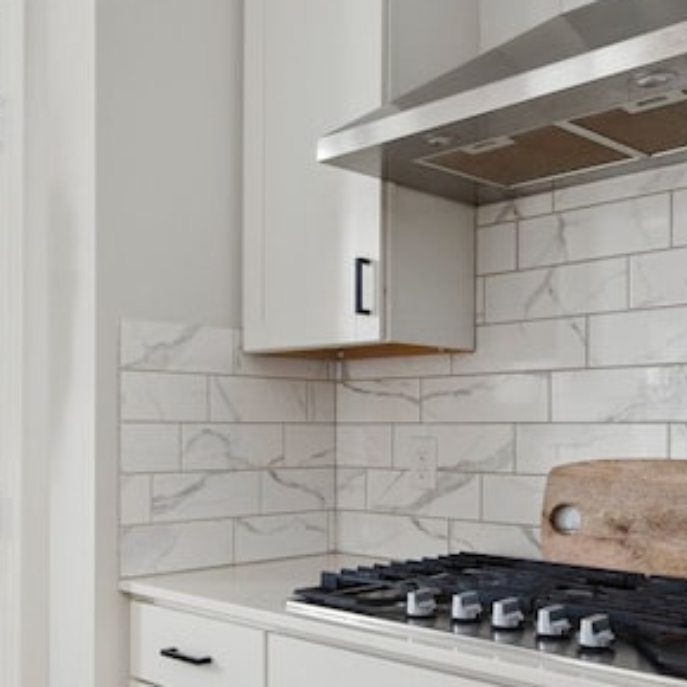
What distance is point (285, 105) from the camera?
2285mm

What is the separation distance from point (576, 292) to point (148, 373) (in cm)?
89

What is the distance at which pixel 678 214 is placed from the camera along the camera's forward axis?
2.03 metres

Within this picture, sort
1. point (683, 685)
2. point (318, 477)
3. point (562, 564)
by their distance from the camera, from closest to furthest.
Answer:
point (683, 685)
point (562, 564)
point (318, 477)

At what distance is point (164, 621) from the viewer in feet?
6.41

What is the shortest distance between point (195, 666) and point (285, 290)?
2.72 feet

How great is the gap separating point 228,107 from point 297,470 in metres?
0.86

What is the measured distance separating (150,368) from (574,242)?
91 cm

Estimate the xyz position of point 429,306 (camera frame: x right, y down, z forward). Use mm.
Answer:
(175, -73, 2206)

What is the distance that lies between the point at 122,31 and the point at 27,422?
33.4 inches

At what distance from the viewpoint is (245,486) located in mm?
2308

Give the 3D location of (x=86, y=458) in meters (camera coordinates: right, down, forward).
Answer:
(-0.52, 0.23, 2.03)

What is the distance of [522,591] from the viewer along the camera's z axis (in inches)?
67.7

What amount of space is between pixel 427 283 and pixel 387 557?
2.23 feet

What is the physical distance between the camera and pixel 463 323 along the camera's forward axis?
7.50 ft

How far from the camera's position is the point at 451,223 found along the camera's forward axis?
7.50 feet

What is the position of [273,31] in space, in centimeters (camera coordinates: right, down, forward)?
(-16, -68, 233)

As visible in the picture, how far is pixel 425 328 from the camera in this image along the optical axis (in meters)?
2.19

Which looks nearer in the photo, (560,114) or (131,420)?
(560,114)

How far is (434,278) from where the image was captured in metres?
2.23

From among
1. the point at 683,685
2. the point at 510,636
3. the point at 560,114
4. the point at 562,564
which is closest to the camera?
the point at 683,685

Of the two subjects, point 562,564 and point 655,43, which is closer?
point 655,43

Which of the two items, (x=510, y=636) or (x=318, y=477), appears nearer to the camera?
(x=510, y=636)
